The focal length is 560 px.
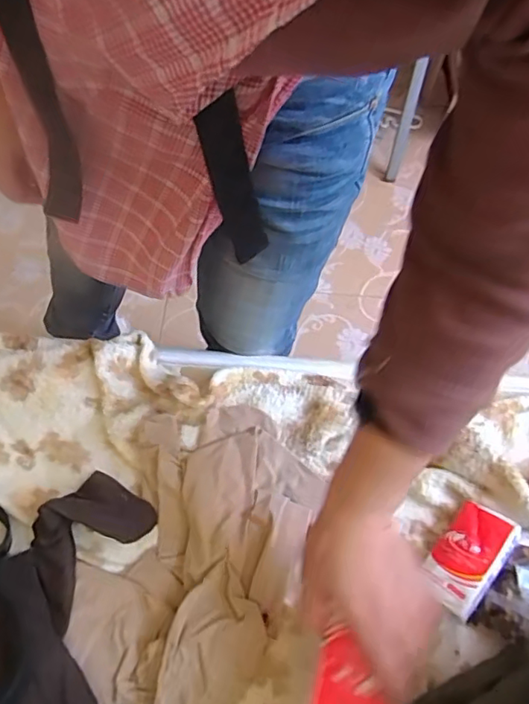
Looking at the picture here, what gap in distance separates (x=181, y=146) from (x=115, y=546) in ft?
1.244

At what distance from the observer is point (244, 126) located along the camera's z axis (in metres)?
0.371

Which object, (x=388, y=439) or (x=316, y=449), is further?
(x=316, y=449)

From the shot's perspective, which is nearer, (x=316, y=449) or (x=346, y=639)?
(x=346, y=639)

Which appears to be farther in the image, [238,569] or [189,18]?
[238,569]

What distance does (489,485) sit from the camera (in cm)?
55.4

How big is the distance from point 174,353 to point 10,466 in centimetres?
21.5

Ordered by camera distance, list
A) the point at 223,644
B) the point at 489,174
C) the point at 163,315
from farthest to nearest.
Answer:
the point at 163,315 → the point at 223,644 → the point at 489,174

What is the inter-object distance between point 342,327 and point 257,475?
0.685 meters

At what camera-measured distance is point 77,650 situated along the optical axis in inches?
19.41

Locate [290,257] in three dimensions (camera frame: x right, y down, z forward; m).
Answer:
(0.024, -0.091, 0.534)

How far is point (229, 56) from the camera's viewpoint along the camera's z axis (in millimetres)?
235

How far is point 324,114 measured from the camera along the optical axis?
1.343 feet

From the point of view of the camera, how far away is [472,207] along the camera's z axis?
1.021ft

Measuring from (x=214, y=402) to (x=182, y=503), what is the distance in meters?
0.113

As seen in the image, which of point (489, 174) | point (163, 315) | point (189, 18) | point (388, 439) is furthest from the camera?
point (163, 315)

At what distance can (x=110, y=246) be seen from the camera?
0.539 m

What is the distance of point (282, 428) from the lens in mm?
603

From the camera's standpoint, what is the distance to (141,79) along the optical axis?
0.905ft

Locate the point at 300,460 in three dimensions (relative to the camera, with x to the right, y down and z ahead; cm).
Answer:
(3.6, 11.1, 58.9)

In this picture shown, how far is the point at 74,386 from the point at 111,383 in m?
0.044

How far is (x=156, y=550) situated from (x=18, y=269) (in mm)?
927

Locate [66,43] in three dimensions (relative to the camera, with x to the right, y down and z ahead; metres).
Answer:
(-0.123, -0.193, 0.329)
